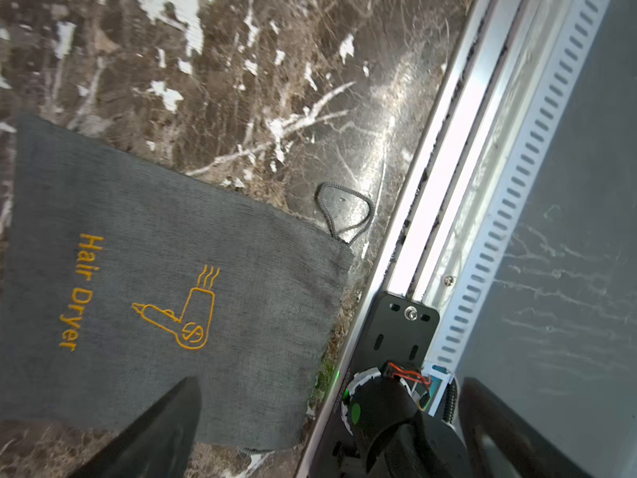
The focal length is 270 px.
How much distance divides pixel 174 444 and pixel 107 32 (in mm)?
244

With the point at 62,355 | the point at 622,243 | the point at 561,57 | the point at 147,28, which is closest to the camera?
the point at 147,28

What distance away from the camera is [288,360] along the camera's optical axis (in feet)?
0.83

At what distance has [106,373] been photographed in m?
0.23

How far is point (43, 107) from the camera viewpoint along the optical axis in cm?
19.1

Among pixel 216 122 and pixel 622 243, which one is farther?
pixel 622 243

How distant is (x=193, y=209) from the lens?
21.5 centimetres

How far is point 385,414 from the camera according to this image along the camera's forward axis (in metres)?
0.21

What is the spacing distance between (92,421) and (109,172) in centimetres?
19.5

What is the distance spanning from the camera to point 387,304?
0.25 metres

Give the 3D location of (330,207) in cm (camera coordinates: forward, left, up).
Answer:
(23.7, -1.1, 2.6)

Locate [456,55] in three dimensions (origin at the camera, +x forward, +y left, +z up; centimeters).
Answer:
(23.5, -12.4, 15.4)

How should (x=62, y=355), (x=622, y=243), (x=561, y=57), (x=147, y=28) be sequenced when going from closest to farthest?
(x=147, y=28) → (x=62, y=355) → (x=561, y=57) → (x=622, y=243)

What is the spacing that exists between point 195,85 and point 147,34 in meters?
0.04

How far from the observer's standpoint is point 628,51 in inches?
10.31

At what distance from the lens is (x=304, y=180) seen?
229mm

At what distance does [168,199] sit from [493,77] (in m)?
0.31

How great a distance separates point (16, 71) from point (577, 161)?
1.590 ft

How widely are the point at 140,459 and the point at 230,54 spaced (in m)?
0.23

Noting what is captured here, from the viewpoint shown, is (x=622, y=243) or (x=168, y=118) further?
(x=622, y=243)

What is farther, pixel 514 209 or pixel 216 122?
pixel 514 209

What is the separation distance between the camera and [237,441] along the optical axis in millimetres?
257

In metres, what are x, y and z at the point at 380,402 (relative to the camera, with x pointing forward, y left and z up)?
(0.224, -0.053, -0.129)
